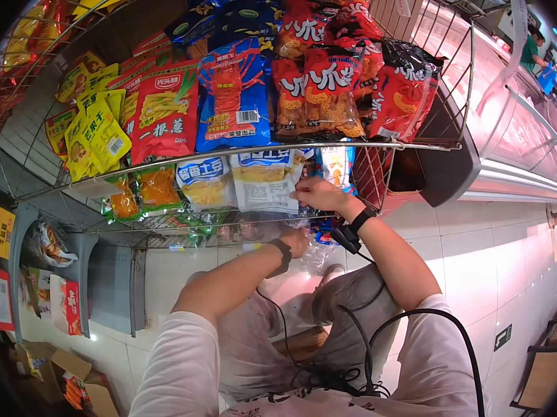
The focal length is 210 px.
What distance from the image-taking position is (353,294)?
15.86 inches

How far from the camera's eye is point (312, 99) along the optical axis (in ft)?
0.88

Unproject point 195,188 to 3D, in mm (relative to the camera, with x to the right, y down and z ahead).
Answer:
(-225, -55, 548)

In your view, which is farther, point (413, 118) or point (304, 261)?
point (304, 261)

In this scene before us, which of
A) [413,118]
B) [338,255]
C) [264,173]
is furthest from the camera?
[338,255]

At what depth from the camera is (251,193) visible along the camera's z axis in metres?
0.53

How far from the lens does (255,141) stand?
324 mm

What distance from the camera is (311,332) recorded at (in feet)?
2.52

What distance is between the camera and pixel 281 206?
53.8 cm

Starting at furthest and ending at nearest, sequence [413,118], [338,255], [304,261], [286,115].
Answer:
1. [338,255]
2. [304,261]
3. [286,115]
4. [413,118]

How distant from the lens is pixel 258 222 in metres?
0.72

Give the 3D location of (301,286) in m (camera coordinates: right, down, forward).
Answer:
(0.105, 0.352, 0.918)

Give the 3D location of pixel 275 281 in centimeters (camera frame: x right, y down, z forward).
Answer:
(-1.5, 33.4, 94.1)

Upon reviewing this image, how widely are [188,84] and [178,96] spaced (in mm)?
35

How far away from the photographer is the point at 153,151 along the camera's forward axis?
33.6 cm

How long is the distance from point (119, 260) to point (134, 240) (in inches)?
9.12

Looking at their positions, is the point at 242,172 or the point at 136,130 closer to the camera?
the point at 136,130

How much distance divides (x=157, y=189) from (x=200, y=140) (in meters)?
0.33

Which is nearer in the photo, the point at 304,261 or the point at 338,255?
the point at 304,261

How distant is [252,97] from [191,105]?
143 millimetres

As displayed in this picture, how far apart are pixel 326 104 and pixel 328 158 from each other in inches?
12.11

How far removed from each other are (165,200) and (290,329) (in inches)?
29.09

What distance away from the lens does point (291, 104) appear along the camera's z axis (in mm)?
303
